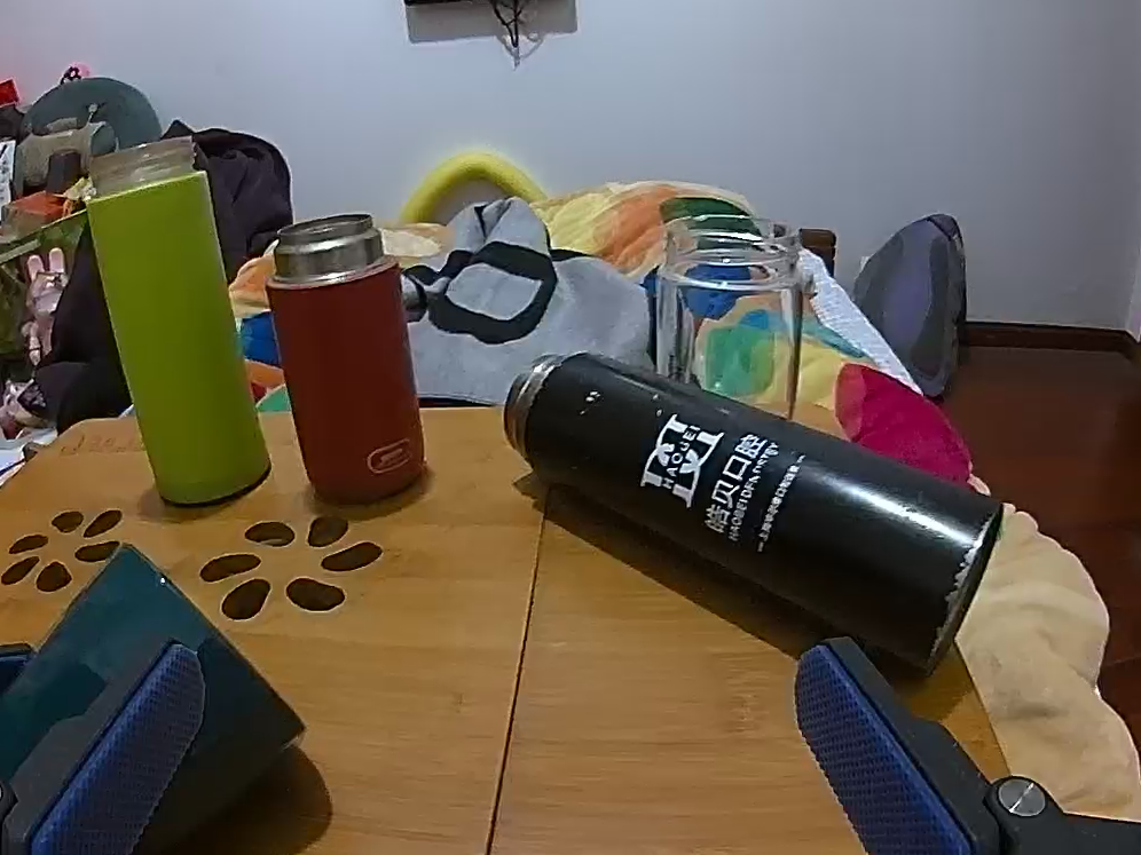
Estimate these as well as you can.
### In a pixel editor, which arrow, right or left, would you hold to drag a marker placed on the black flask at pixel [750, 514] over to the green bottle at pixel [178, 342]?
left

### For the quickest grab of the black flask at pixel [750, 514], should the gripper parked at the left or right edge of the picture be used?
right

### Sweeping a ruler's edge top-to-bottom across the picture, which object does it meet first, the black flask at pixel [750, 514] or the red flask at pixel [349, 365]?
the red flask

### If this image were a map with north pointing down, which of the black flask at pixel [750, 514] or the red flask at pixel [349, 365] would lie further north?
the black flask

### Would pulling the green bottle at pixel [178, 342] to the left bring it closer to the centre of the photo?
no

